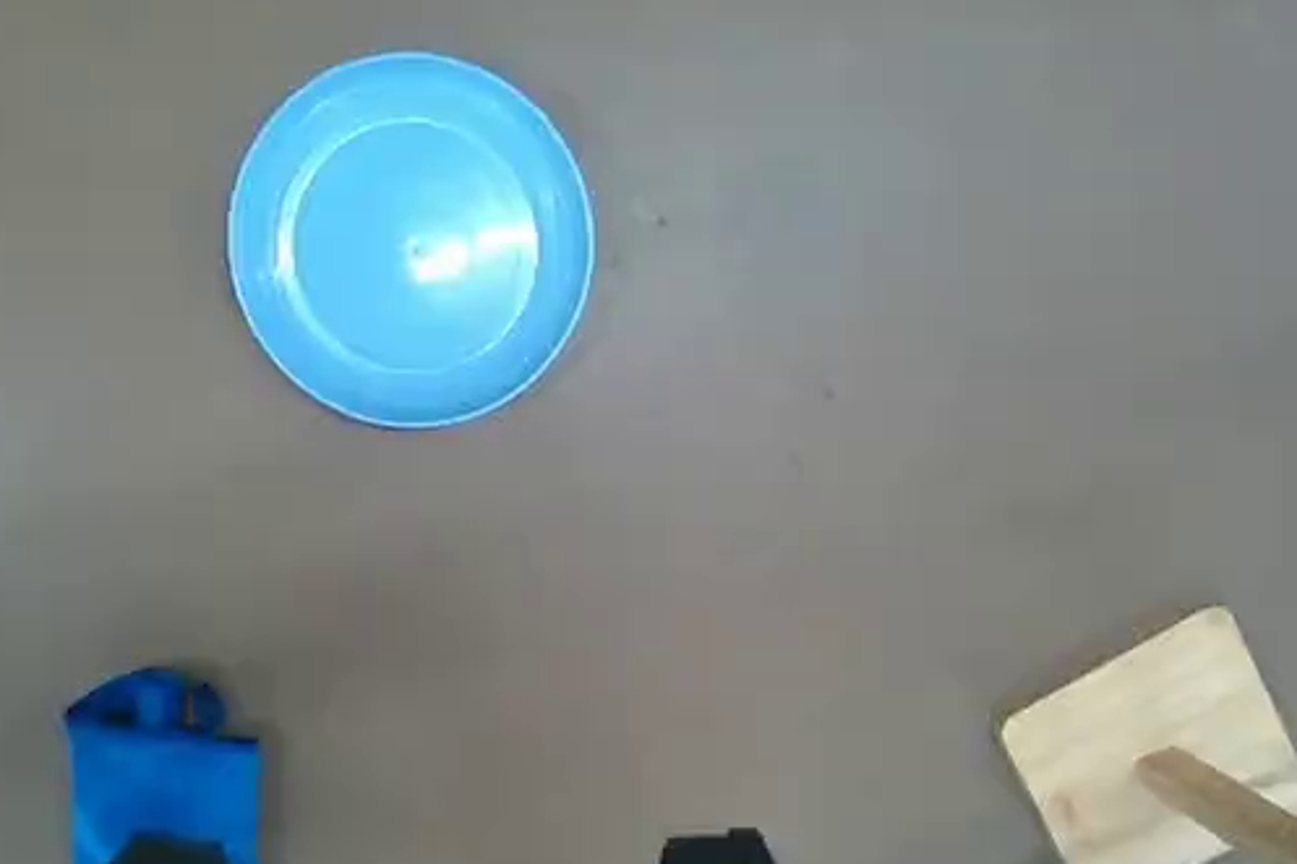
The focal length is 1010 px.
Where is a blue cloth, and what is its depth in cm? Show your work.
Pixel: (157, 789)
Edges: (71, 803), (262, 803)
Span in pixels = 262 - 71 = 191 px
Actual span: about 10.8 cm
Depth = focal length * actual span / span in pixels = 1010 * 10.8 / 191 = 57.1 cm
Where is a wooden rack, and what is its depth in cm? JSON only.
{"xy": [1165, 800], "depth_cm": 62.1}
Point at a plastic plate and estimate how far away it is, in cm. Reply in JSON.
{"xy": [408, 238], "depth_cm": 56.4}
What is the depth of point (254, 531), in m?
0.599
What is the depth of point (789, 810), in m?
0.646
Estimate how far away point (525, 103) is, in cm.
53.7
